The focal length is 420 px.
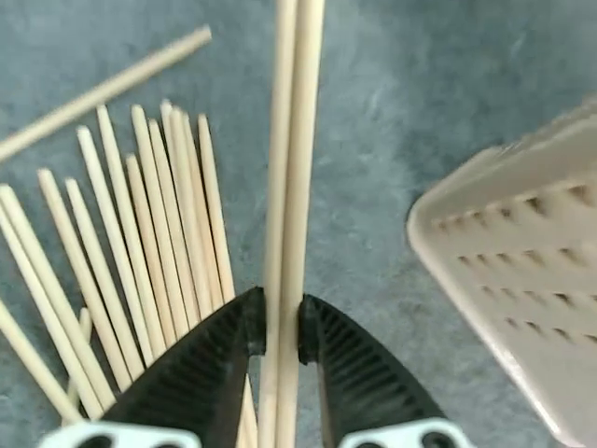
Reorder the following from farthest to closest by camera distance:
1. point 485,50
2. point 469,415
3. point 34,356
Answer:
point 485,50 → point 469,415 → point 34,356

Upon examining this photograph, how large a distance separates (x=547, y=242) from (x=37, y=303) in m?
0.195

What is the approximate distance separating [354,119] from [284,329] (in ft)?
0.397

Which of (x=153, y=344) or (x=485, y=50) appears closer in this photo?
(x=153, y=344)

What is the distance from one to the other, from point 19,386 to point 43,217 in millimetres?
73

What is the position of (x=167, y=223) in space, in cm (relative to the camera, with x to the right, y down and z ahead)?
(-6.5, -0.1, 19.2)

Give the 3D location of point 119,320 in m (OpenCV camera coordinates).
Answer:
(-0.082, 0.042, 0.184)

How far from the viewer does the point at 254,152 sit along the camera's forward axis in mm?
201

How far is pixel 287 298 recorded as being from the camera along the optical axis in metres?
0.124

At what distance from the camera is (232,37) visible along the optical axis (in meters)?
0.205

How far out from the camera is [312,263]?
199 millimetres

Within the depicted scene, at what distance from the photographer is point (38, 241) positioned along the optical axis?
186 mm

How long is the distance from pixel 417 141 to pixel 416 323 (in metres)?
0.089

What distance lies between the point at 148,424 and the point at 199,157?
141 millimetres

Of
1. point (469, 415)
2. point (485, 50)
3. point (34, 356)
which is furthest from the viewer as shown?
point (485, 50)

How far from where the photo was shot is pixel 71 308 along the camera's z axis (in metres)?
0.184

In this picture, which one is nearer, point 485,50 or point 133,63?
point 133,63

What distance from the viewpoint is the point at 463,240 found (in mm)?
161

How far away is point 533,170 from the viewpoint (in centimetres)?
10.9

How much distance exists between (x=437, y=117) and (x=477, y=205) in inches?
3.47

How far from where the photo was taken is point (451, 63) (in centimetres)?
21.6

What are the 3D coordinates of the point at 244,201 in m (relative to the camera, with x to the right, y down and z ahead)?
(-0.031, -0.011, 0.199)
